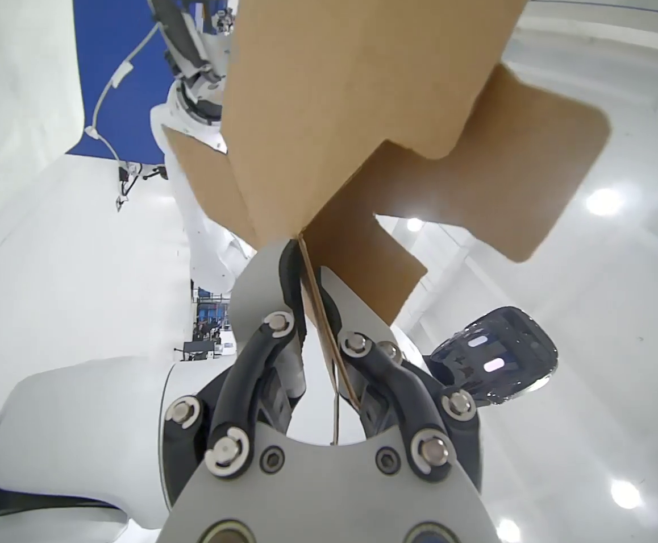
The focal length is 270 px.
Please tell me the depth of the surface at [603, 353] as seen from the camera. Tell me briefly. About 3.21 m.
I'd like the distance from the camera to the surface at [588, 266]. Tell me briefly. Somewhere near 3.51 m.
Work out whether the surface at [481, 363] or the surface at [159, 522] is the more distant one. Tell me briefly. The surface at [481, 363] is the farther one.
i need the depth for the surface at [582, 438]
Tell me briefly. 3.26 m.
